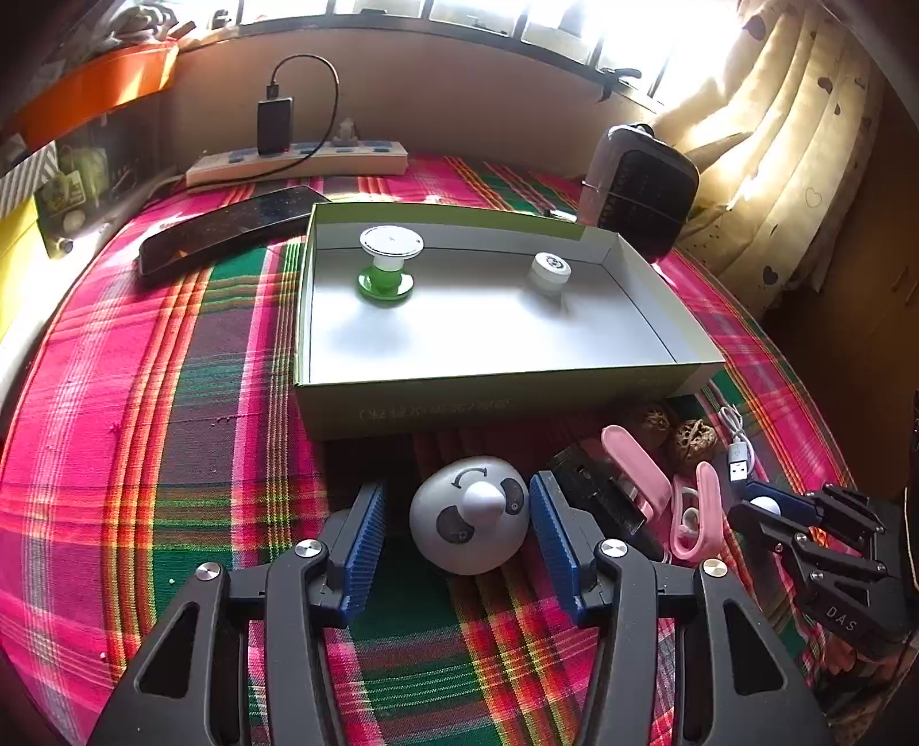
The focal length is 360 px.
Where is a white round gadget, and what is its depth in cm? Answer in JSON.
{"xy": [550, 270], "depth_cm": 21.6}
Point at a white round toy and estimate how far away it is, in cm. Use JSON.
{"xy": [470, 511], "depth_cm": 10.4}
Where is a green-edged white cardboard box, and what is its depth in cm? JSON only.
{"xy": [474, 345], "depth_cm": 18.4}
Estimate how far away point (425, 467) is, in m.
0.137
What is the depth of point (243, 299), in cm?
17.0
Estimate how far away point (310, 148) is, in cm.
30.4
